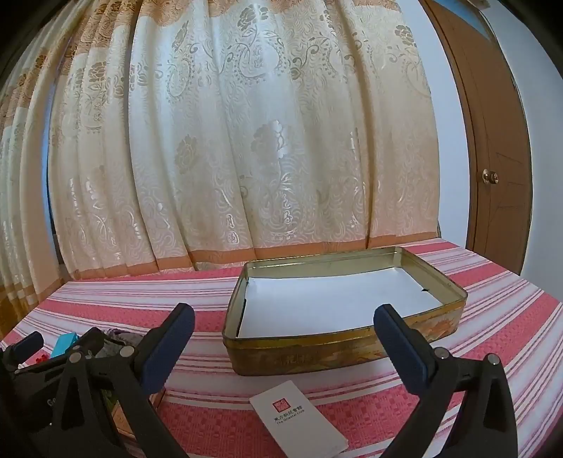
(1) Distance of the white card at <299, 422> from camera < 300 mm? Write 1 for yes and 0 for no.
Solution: 1
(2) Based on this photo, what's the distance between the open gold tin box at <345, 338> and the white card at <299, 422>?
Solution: 88 mm
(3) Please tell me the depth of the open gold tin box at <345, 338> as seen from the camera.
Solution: 179 mm
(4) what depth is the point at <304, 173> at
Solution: 433 mm
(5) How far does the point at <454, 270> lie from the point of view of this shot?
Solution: 341 mm
